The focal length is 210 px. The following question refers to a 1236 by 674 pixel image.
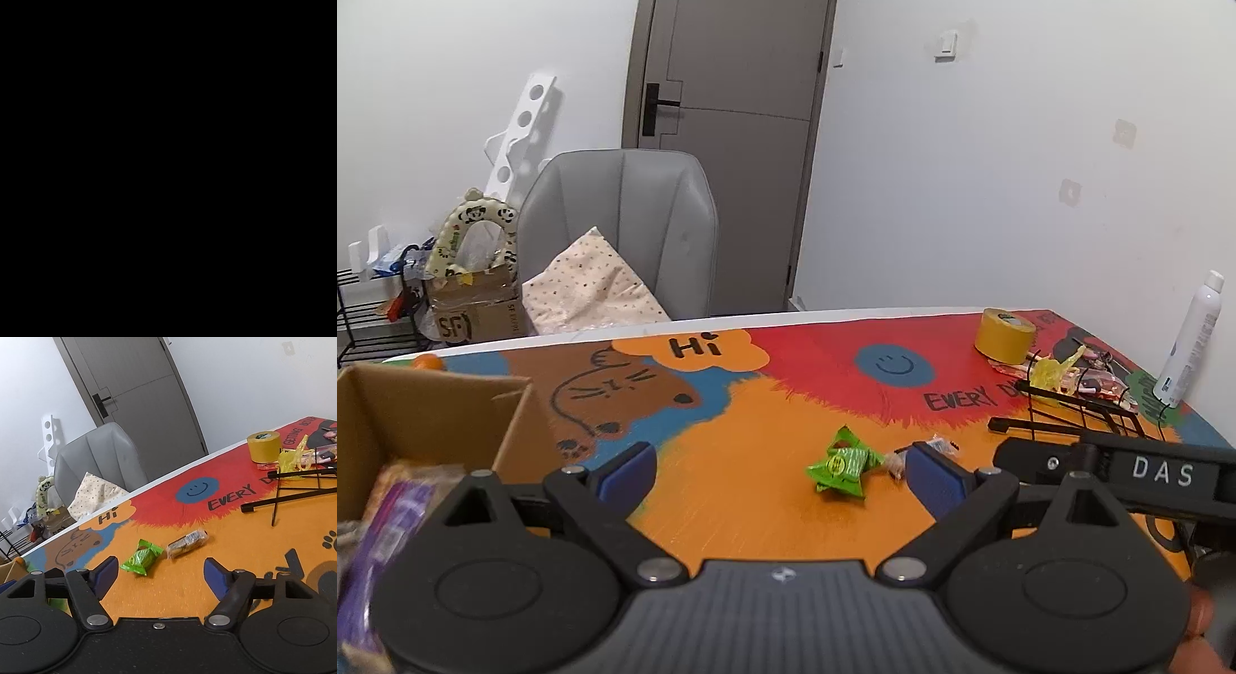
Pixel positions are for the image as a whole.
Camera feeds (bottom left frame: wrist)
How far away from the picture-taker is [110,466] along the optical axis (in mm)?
1009

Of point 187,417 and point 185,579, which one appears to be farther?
point 187,417

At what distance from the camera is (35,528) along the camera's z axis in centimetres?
176.2

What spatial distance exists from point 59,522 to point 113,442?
104.8 cm

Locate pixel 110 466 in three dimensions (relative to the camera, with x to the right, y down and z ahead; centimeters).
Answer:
(-29.3, -19.8, 100.7)

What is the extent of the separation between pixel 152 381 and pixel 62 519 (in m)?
1.451

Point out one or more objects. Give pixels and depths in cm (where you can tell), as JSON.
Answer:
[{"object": "black wire rack", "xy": [319, 483]}, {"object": "snack packet", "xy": [142, 556], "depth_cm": 28.9}, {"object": "clear-wrapped biscuit pack", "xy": [188, 544]}, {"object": "table mat", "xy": [181, 594], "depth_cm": 24.5}]

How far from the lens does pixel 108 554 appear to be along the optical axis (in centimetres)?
36.4

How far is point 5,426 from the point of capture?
55.03 inches

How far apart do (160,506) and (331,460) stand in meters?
0.384

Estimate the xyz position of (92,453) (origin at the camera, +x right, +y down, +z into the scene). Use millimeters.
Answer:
(-388, -272, 996)

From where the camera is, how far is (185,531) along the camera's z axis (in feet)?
1.117

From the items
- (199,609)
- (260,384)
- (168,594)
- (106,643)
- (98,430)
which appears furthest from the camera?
(98,430)

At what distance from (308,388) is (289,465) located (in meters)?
0.499

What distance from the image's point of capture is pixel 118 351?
1416mm

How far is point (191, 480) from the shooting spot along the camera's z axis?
476 mm

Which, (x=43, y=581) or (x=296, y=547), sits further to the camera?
(x=296, y=547)

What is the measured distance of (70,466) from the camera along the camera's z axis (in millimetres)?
976
